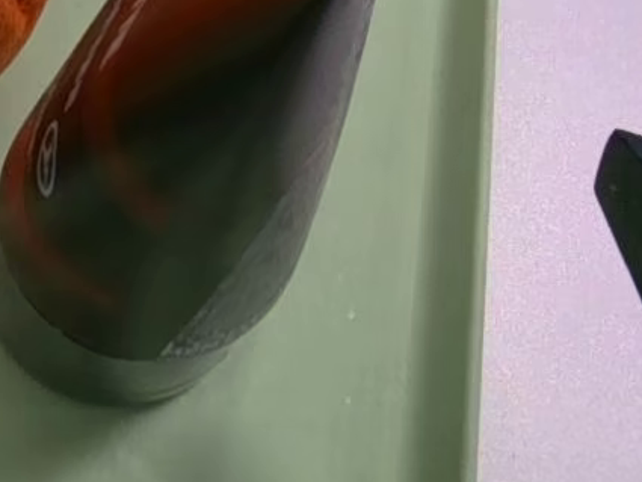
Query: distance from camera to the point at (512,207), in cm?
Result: I'd estimate 22.4 centimeters.
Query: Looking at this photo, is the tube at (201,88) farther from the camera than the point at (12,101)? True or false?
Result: false
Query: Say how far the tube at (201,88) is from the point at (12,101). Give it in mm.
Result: The distance is about 111 millimeters.
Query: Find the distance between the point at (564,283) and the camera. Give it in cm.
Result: 22.0 centimeters.
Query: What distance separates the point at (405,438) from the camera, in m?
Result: I'd estimate 0.186 meters.
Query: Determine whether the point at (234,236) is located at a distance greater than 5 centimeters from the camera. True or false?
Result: true
